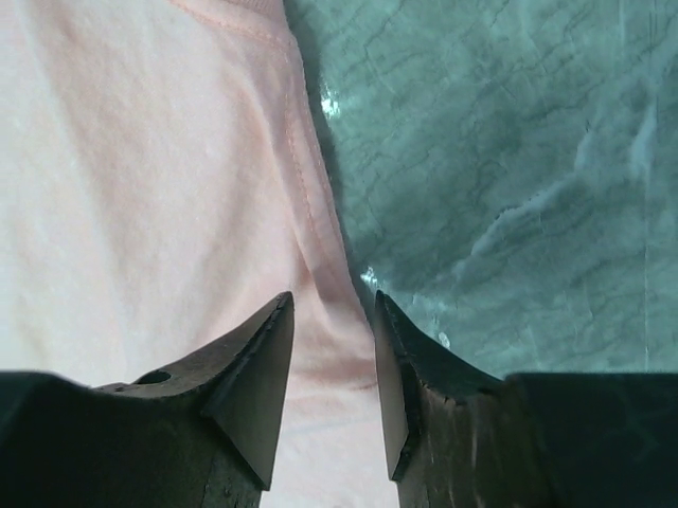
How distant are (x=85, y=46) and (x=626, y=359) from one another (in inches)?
8.84

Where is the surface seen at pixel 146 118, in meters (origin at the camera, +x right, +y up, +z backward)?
(-0.075, 0.050, -0.154)

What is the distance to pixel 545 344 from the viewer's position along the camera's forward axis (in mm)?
154

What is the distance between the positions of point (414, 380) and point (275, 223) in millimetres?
98

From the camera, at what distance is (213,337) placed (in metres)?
0.190

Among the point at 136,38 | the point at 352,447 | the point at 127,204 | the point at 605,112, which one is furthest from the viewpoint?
the point at 352,447

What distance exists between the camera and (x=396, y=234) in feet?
0.491

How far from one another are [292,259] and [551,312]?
0.319 ft

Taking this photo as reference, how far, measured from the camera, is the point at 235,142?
0.149 m

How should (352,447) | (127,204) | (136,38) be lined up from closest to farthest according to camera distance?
(136,38), (127,204), (352,447)

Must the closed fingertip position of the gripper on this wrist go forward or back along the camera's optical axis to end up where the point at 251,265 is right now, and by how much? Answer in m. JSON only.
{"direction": "forward", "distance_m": 0.020}

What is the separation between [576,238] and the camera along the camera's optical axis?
0.136 metres

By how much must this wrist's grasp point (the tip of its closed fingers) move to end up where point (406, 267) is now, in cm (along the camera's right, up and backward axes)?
(2.7, 1.3, -0.5)

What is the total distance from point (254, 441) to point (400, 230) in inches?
3.35

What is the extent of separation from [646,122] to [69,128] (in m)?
0.201

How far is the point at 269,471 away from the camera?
0.111 m

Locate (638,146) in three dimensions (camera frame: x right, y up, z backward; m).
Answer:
(0.086, 0.031, -0.121)

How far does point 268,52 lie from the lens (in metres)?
0.131

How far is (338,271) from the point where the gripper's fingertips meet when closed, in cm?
1.5

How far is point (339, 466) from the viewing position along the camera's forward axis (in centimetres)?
20.6

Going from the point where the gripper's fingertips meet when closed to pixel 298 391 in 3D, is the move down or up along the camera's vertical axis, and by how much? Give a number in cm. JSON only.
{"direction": "down", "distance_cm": 4.4}

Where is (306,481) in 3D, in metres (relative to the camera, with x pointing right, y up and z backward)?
(-0.021, -0.120, -0.216)

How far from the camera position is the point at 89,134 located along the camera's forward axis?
162 millimetres

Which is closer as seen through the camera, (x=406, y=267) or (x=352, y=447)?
(x=406, y=267)

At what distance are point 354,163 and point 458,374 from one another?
0.281 feet

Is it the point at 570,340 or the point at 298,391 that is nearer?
the point at 570,340

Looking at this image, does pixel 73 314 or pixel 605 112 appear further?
pixel 73 314
